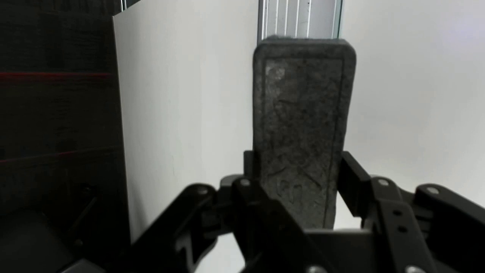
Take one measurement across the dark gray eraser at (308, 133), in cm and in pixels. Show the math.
Physical span ≈ 4.7 cm
Edges: (253, 131), (344, 135)
Span in the image = √((344 - 253)² + (135 - 131)²) = 91 px
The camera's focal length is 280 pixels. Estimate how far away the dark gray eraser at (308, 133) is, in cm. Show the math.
Depth = focal length · physical span / span in the image = 280 · 4.7 / 91 = 14.5 cm
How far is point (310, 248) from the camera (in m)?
0.077
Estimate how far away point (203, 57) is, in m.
0.477
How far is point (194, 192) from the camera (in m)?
0.114
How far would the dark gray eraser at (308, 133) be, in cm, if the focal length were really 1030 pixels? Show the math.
Depth = focal length · physical span / span in the image = 1030 · 4.7 / 91 = 53.2 cm
